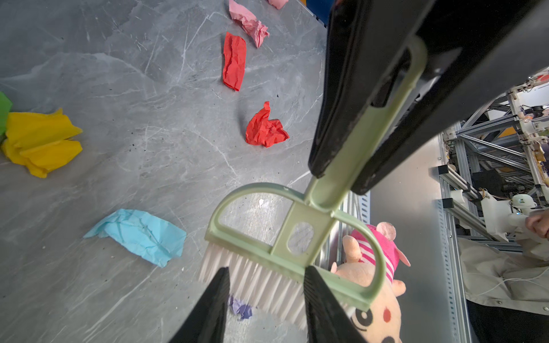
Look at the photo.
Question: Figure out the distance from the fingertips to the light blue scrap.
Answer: around 6.6 inches

